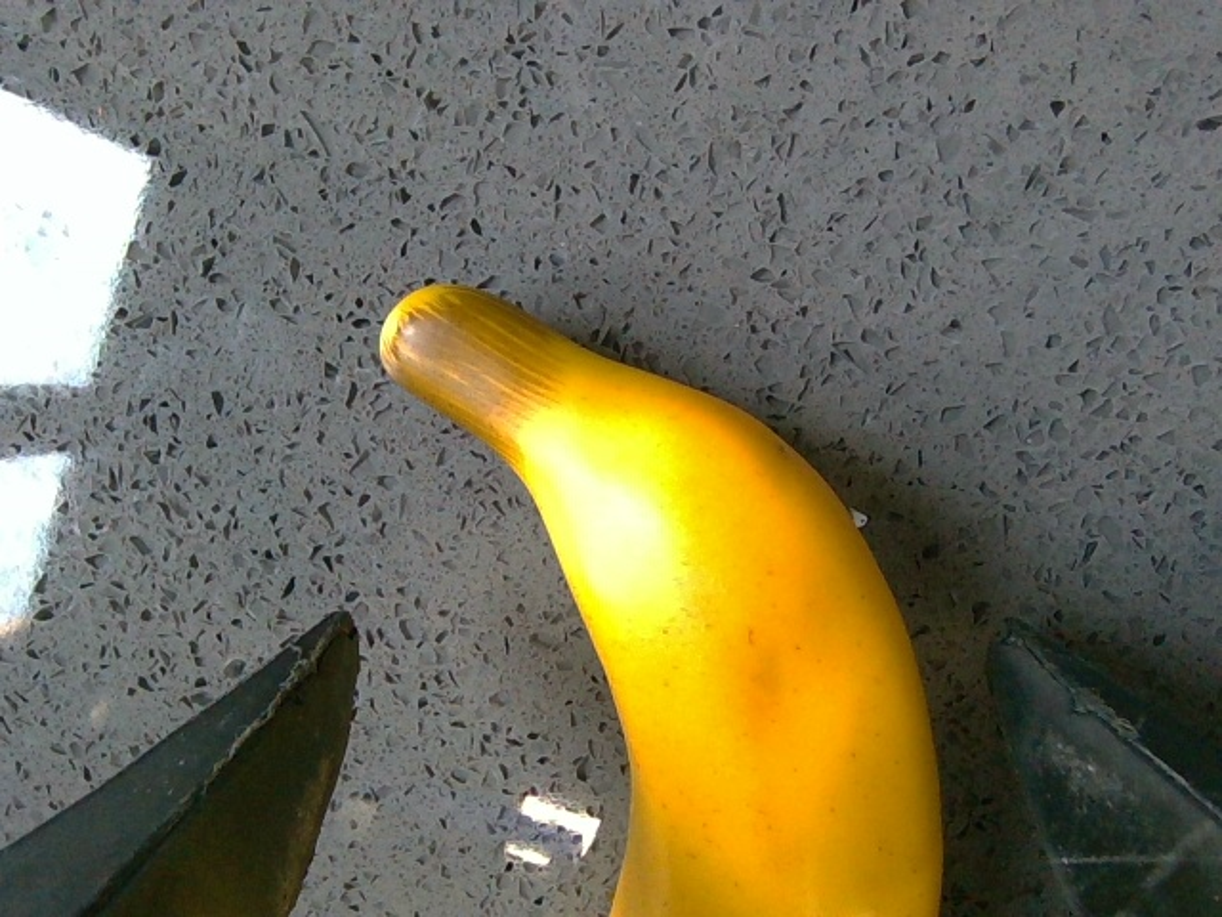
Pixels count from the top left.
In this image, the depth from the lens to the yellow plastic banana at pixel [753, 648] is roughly 0.084 m.
